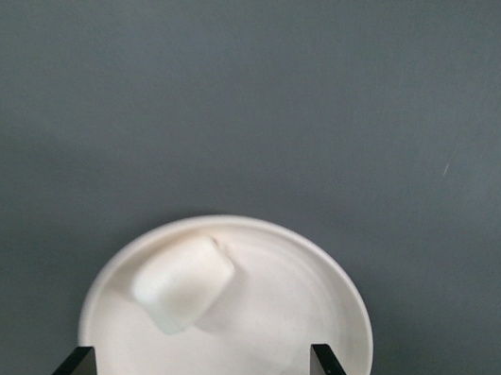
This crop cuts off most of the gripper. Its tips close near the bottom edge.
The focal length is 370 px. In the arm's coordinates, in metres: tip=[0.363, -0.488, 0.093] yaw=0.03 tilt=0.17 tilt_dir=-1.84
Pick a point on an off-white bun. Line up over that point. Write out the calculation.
Off-white bun: pixel (182, 283)
Where the gripper would land: (219, 289)
Gap right in the picture ≈ -0.025 m
Gap up in the picture ≈ 0.005 m
Picture right, in the arm's axes = (cos(yaw), sin(yaw)) = (cos(0.03), sin(0.03)) = (1.000, 0.030)
Picture up, in the arm's axes = (-sin(yaw), cos(yaw)) = (-0.030, 1.000)
Move = gap right × picture right + gap up × picture up = -0.025 × (1.000, 0.030) + 0.005 × (-0.030, 1.000) = (-0.025, 0.004) m
New position = tip + move = (0.363, -0.488) + (-0.025, 0.004) = (0.338, -0.484) m
Distance to move = √((-0.025)² + 0.004²) = 0.025 m
Lined up before the move (within 0.02 m)? 0.025 ≥ 0.02, so no
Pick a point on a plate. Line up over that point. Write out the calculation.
Plate: pixel (263, 368)
Where the gripper would land: (219, 289)
Gap right in the picture ≈ 0.030 m
Gap up in the picture ≈ -0.066 m
Picture right, in the arm's axes = (cos(yaw), sin(yaw)) = (cos(0.03), sin(0.03)) = (1.000, 0.030)
Picture up, in the arm's axes = (-sin(yaw), cos(yaw)) = (-0.030, 1.000)
Move = gap right × picture right + gap up × picture up = 0.030 × (1.000, 0.030) + (-0.066) × (-0.030, 1.000) = (0.032, -0.065) m
New position = tip + move = (0.363, -0.488) + (0.032, -0.065) = (0.395, -0.553) m
Distance to move = √(0.032² + (-0.065)²) = 0.072 m
Lined up before the move (within 0.02 m)? 0.072 ≥ 0.02, so no
